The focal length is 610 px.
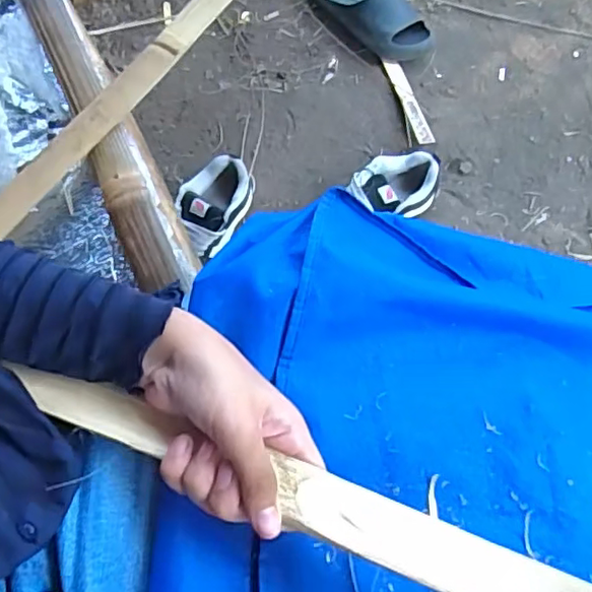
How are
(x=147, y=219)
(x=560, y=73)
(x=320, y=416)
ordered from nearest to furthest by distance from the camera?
(x=320, y=416) < (x=147, y=219) < (x=560, y=73)

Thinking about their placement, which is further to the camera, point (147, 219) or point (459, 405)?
point (147, 219)

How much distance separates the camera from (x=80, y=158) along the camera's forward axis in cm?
58.1

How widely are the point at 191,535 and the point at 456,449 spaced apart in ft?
0.574

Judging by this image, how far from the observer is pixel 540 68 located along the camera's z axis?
1.225 m

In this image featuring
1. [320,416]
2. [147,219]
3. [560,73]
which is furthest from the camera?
[560,73]

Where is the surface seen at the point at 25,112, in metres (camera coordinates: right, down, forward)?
(-0.287, -0.197, 0.621)

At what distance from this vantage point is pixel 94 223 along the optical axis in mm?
572

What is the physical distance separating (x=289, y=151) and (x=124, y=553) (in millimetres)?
920

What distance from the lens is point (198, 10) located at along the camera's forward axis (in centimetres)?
58.9

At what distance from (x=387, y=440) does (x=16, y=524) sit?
217mm

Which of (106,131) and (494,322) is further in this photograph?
(106,131)

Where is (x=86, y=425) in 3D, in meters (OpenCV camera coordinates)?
(-0.121, 0.072, 0.362)

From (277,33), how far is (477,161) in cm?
50.1

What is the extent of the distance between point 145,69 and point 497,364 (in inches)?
16.71

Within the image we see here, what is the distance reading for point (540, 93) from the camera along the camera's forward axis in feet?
3.946

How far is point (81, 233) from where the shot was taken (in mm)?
576

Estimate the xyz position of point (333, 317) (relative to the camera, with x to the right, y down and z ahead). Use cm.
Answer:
(2.3, 1.1, 39.6)

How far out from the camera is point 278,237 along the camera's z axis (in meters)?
0.415

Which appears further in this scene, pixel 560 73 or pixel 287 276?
pixel 560 73

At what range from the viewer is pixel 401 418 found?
1.339 feet

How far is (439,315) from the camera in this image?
41.7cm

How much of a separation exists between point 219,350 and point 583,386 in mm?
278
